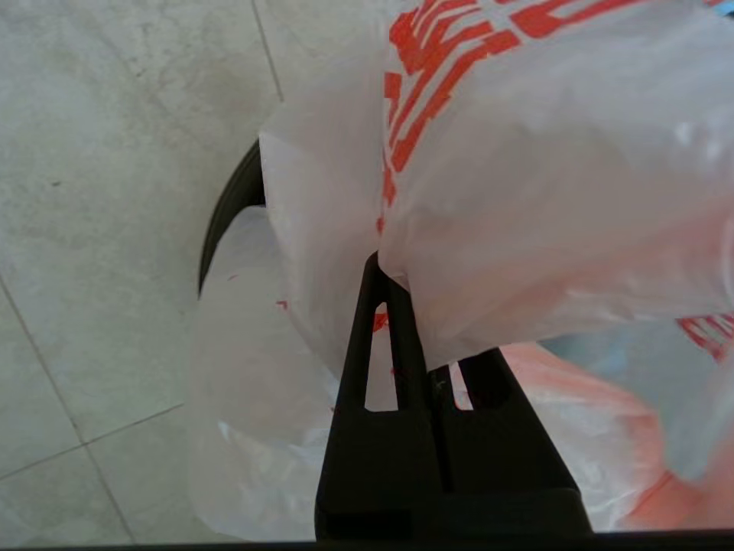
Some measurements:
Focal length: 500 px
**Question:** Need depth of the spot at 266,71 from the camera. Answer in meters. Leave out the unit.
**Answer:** 0.506

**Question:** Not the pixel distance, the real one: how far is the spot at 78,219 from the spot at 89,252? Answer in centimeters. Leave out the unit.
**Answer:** 3.3

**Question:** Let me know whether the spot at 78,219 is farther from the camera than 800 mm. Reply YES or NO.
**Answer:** NO

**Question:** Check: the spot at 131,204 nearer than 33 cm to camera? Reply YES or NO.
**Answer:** NO

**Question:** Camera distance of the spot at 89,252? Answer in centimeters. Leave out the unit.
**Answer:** 47.9

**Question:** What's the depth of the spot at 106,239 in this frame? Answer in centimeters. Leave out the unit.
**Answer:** 48.2

